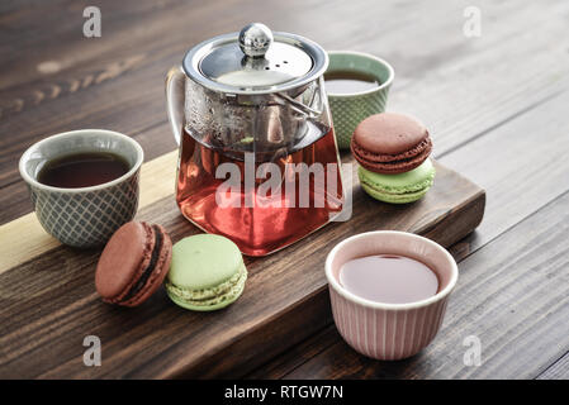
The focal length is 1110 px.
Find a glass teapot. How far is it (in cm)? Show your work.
Location: (255, 139)
Endpoints: (240, 33), (270, 251)
Size in pixels = √((270 - 240)² + (251 - 33)²) = 220 px
Real size ≈ 12.4 cm
Depth = focal length · real size / size in pixels = 1110 · 12.4 / 220 = 62.6 cm
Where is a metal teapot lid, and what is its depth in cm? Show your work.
Location: (255, 61)
Endpoints: (183, 63), (327, 58)
Size in pixels = √((327 - 183)² + (63 - 58)²) = 144 px
Real size ≈ 8.0 cm
Depth = focal length · real size / size in pixels = 1110 · 8.0 / 144 = 61.7 cm
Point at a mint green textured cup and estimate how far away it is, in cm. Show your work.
Location: (358, 100)
Endpoints: (342, 148), (368, 53)
Size in pixels = √((368 - 342)² + (148 - 53)²) = 98 px
Real size ≈ 6.3 cm
Depth = focal length · real size / size in pixels = 1110 · 6.3 / 98 = 71.4 cm
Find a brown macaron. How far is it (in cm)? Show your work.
Location: (390, 143)
Endpoints: (351, 143), (431, 143)
Size in pixels = 431 - 351 = 80 px
Real size ≈ 4.7 cm
Depth = focal length · real size / size in pixels = 1110 · 4.7 / 80 = 65.2 cm
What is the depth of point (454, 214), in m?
0.67
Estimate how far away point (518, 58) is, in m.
0.88
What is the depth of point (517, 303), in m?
0.63
